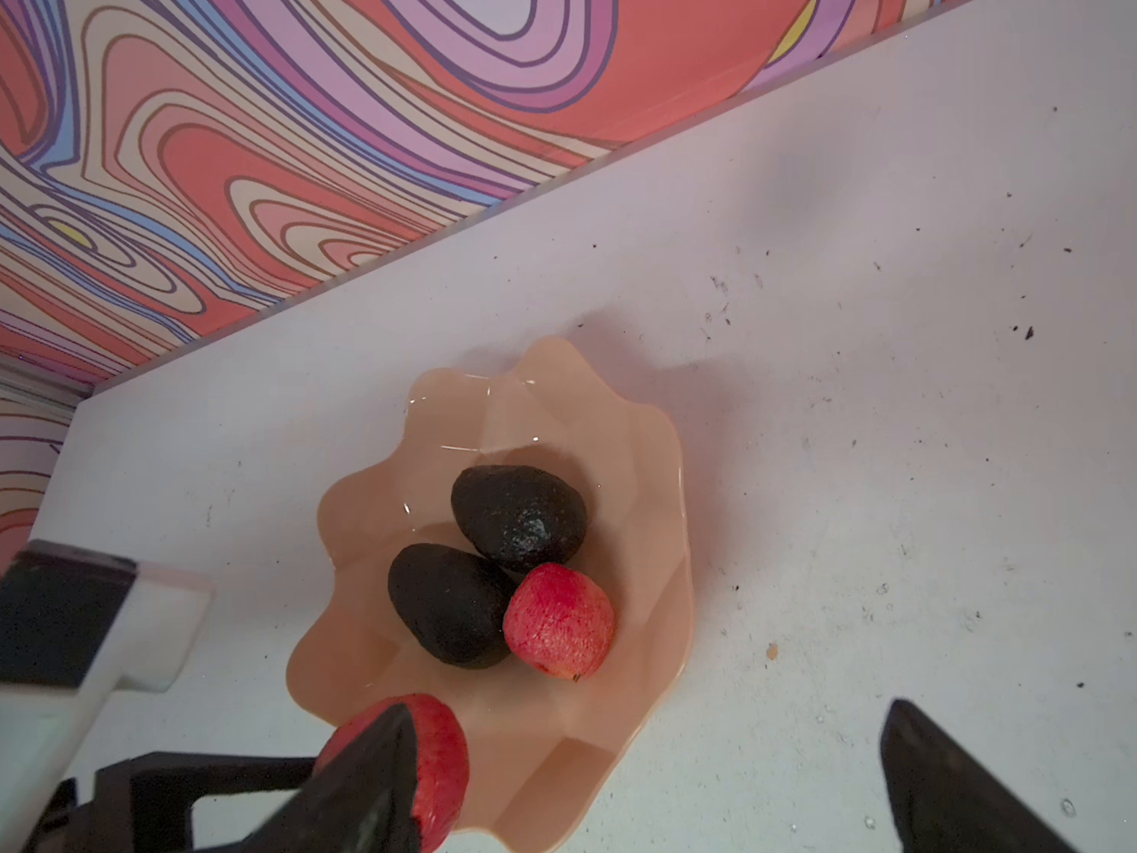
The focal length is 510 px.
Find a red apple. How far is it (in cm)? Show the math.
Pixel: (560, 613)
Edges: (512, 597), (609, 646)
Size in pixels = √((609 − 512)² + (646 − 597)²) = 109 px
Real size ≈ 5.4 cm
Depth = focal length × real size / size in pixels = 510 × 5.4 / 109 = 25.3 cm
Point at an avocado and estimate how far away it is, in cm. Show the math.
Pixel: (520, 511)
Edges: (456, 519), (586, 519)
Size in pixels = 586 − 456 = 130 px
Real size ≈ 7.8 cm
Depth = focal length × real size / size in pixels = 510 × 7.8 / 130 = 30.6 cm
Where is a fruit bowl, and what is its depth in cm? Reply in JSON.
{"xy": [551, 733], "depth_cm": 26.9}
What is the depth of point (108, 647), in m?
0.142
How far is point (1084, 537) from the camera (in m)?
0.237
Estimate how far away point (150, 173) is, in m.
0.452
